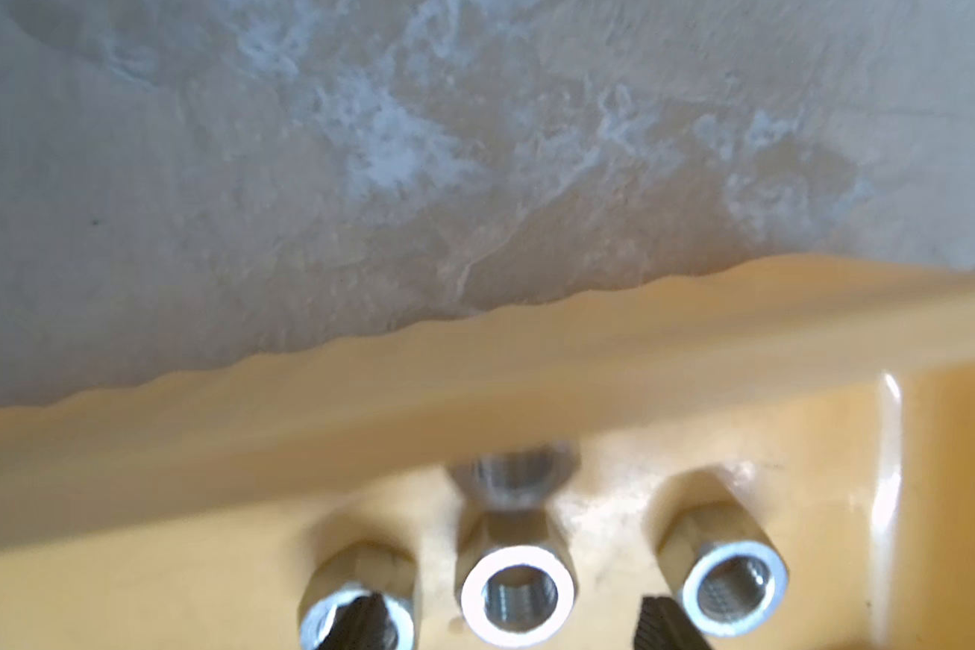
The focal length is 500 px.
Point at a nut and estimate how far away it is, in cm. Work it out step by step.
Location: (512, 560)
Opposite edges: (512, 512), (519, 647)
Size in pixels = √((519 - 512)² + (647 - 512)²) = 135 px
Actual size ≈ 2.7 cm
Distance from the camera = focal length · actual size / size in pixels = 500 · 2.7 / 135 = 10.0 cm
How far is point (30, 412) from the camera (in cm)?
9.3
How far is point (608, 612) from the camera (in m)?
0.116
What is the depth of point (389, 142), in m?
0.086
